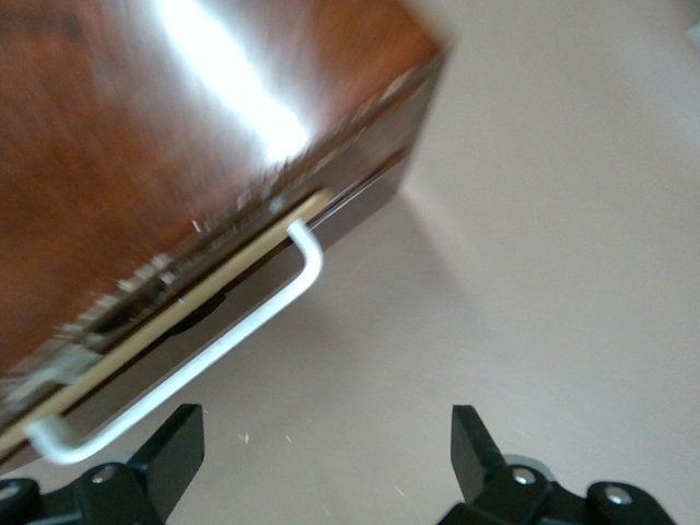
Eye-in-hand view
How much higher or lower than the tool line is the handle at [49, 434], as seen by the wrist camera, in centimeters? A correction of 1.8cm down.
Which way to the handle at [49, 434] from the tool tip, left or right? Easy: left.
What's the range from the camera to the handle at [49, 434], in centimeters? 19.4cm from the camera.
